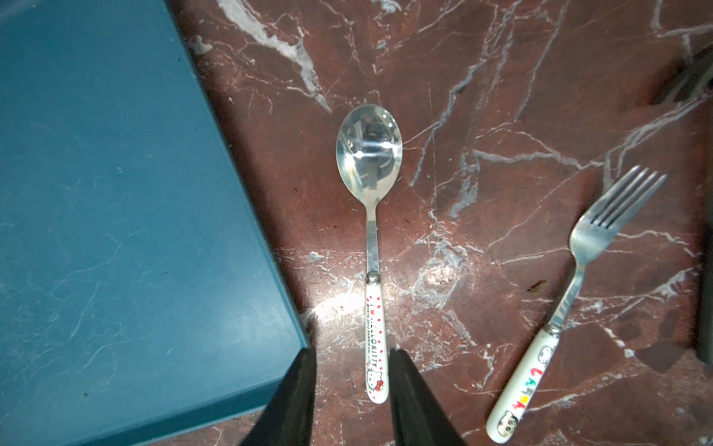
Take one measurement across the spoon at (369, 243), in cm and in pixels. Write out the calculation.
True size ≈ 17.3 cm
Endpoints: (369, 104), (369, 397)
Size in pixels = 397 - 104 = 293 px
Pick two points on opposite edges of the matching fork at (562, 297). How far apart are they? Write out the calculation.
True size ≈ 17.7 cm
Endpoints: (486, 426), (640, 167)
Size in pixels = sqrt((640 - 486)^2 + (426 - 167)^2) = 301 px
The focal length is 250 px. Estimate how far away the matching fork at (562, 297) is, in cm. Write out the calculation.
Depth = focal length * true size / size in pixels = 250 * 17.7 / 301 = 14.7 cm
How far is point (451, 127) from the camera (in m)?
0.144
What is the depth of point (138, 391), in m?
0.185
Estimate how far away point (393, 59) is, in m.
0.139
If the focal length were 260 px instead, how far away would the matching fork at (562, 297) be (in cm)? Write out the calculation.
Depth = focal length * true size / size in pixels = 260 * 17.7 / 301 = 15.3 cm
